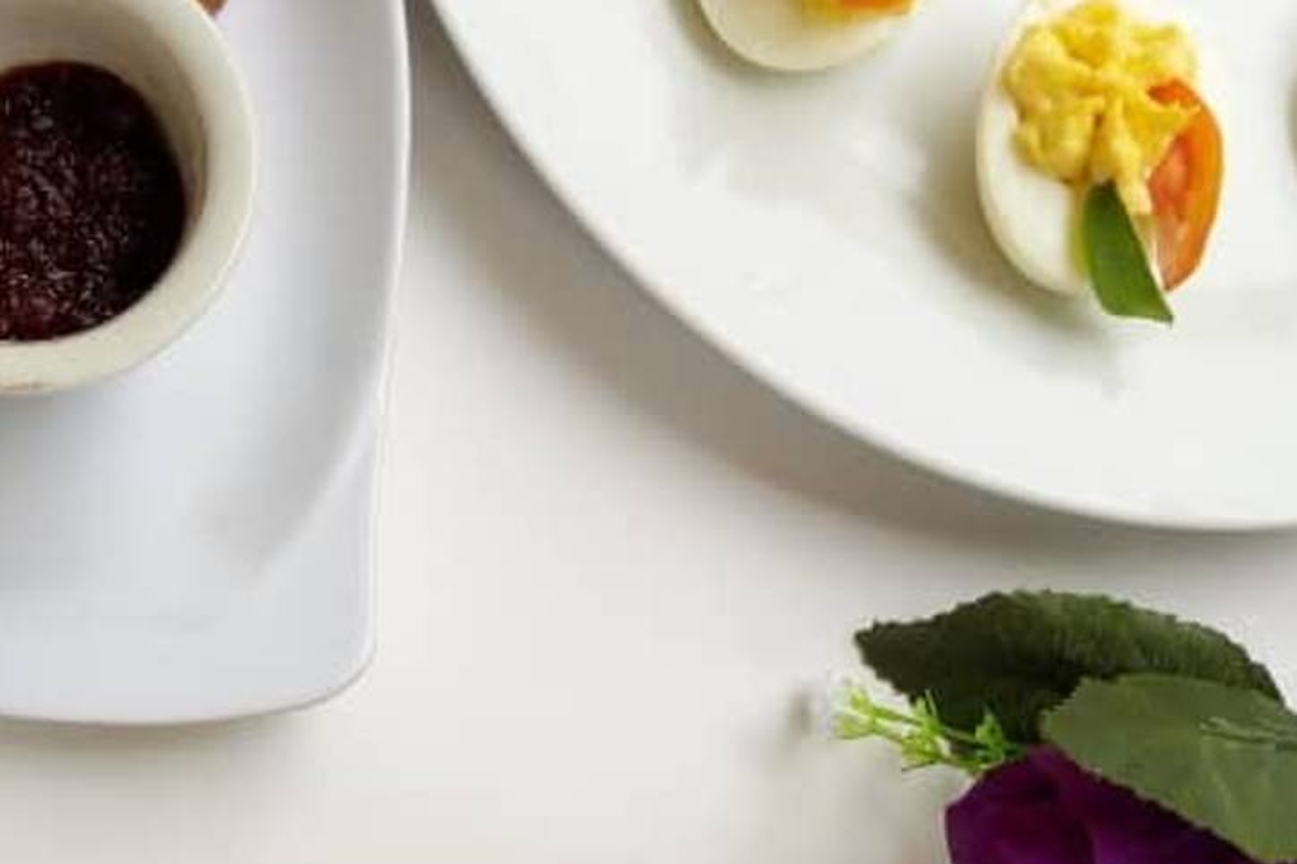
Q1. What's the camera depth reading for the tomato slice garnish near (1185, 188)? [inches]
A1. 27.6 inches

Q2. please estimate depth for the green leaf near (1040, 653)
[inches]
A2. 26.8 inches

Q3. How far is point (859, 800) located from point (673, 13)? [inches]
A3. 5.4 inches

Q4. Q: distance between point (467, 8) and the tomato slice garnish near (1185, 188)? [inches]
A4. 5.1 inches

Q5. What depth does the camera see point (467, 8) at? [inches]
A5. 26.3 inches

